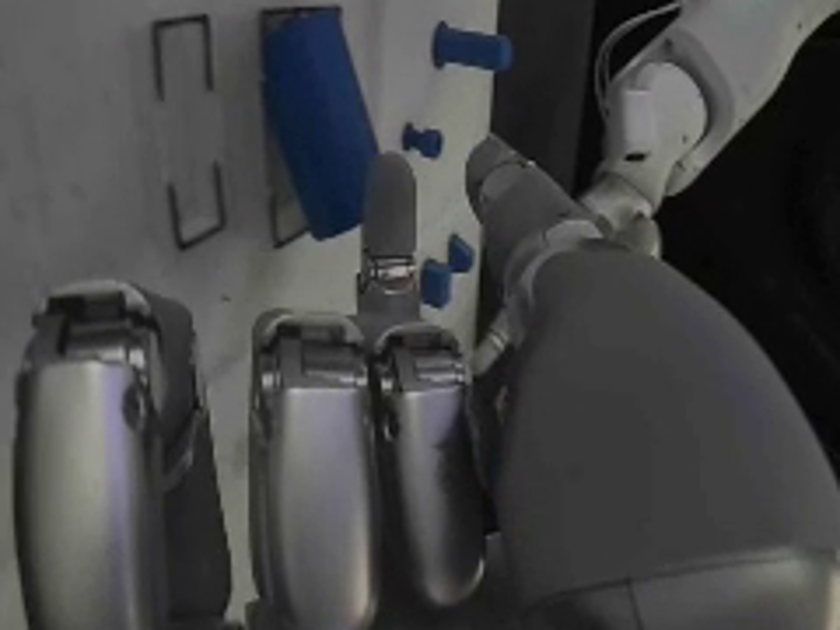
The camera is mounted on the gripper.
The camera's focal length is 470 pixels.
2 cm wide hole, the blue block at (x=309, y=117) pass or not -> no
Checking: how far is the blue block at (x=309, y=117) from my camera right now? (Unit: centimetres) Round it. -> 14 cm, roughly.
